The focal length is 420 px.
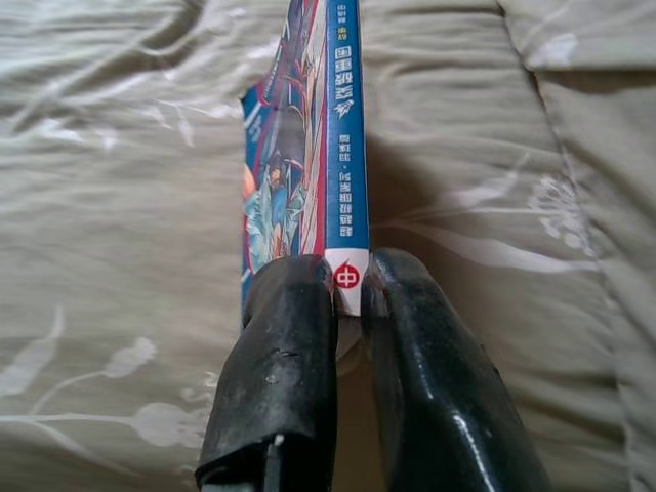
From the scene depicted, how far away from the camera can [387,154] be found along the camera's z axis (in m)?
0.27

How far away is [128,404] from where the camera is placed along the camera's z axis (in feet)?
0.73

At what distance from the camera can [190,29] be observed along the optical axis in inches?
13.49

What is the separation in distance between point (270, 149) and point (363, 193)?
14.9 centimetres

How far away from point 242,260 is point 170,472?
0.12m

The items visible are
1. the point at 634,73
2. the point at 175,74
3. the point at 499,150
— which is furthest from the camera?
the point at 175,74

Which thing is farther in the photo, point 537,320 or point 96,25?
point 96,25

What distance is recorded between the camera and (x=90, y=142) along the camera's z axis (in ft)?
0.98

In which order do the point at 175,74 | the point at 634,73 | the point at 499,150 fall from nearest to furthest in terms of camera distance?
the point at 634,73 → the point at 499,150 → the point at 175,74

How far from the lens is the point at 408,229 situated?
0.805 feet

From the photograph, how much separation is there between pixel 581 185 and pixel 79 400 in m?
0.31

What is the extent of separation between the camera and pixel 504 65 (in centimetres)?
28.7

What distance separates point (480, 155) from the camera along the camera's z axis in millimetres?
259

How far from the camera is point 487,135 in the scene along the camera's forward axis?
0.27 metres

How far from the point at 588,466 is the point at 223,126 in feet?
0.97

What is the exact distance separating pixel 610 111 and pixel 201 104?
0.860 ft

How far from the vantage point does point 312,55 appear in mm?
166

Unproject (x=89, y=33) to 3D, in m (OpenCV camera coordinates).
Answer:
(-0.199, -0.177, 0.346)

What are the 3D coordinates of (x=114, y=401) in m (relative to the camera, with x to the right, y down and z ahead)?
(-0.116, 0.088, 0.225)

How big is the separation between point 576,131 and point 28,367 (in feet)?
1.12

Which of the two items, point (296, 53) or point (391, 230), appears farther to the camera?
point (391, 230)

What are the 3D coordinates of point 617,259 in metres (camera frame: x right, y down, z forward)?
(0.147, 0.009, 0.202)

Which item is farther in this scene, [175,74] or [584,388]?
[175,74]
